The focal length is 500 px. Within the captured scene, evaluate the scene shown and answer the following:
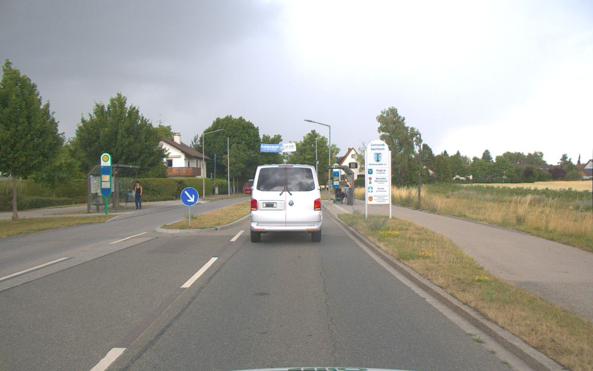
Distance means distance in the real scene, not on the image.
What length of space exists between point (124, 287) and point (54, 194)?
36.7m

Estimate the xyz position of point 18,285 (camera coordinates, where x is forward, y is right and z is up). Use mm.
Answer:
(7696, -4359, -1511)

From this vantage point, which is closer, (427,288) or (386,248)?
(427,288)

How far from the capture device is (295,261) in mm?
9981

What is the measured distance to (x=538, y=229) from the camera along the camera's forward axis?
14539 mm

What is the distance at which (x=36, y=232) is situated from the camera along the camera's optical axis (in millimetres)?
18644

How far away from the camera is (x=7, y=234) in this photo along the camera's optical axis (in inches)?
699

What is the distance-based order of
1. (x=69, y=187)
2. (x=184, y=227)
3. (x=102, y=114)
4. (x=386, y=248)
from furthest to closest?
(x=69, y=187) → (x=102, y=114) → (x=184, y=227) → (x=386, y=248)

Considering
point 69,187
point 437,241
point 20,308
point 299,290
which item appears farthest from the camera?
point 69,187

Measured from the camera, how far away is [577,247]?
11.4m

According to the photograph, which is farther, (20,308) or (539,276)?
(539,276)

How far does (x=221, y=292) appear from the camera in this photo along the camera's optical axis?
706 cm

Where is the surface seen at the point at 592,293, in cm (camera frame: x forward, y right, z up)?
(673, 392, -142)

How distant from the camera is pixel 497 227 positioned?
16.3 meters

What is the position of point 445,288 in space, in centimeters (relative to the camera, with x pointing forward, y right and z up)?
(684, 198, -139)

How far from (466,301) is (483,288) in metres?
0.55

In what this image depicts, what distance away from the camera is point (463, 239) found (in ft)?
41.3

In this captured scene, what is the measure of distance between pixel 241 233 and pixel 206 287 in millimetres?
7814

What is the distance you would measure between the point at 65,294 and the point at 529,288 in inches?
252

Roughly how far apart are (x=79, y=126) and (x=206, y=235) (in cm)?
2098

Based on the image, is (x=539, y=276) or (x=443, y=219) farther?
(x=443, y=219)

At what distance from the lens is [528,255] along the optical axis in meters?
10.1

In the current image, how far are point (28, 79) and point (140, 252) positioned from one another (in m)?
15.9
